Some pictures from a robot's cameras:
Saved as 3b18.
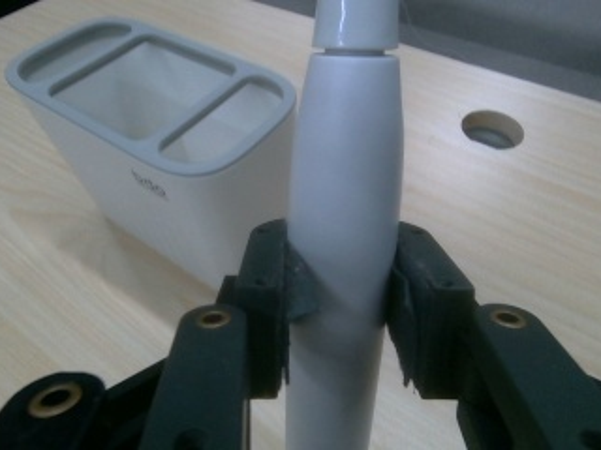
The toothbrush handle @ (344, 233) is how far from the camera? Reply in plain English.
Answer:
8.4 cm, roughly.
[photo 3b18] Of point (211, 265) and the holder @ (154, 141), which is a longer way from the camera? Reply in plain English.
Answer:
Point (211, 265) sits farther back.
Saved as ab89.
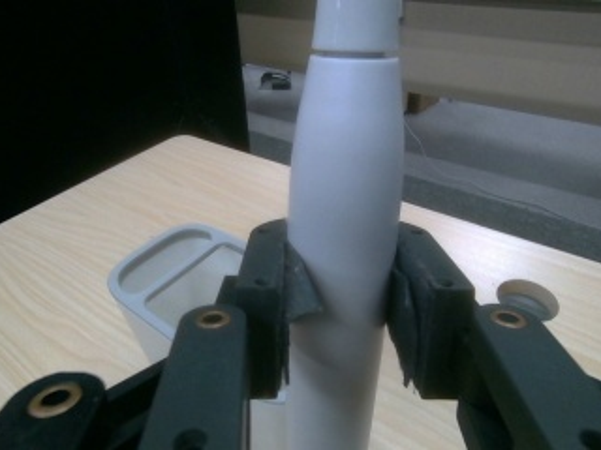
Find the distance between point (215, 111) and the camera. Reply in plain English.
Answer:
I'd estimate 136.4 cm.
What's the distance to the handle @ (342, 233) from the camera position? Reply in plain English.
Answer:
The handle @ (342, 233) sits about 8.4 cm away.
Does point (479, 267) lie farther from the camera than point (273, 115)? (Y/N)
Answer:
N
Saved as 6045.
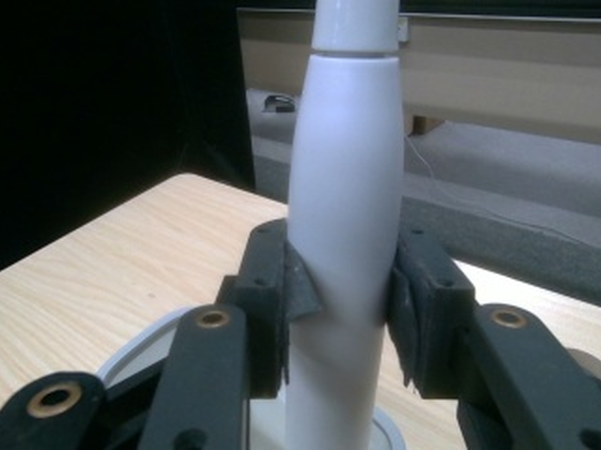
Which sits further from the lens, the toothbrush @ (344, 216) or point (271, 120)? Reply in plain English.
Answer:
It's point (271, 120).
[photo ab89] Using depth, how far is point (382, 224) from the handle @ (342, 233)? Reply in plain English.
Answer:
approx 0.9 cm
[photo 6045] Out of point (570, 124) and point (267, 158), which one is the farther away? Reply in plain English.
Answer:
Point (267, 158).
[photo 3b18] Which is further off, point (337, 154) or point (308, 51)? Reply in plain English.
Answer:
point (308, 51)
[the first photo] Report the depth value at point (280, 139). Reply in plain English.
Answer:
That's 18.2 cm.
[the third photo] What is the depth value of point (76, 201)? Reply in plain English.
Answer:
Around 101.6 cm.
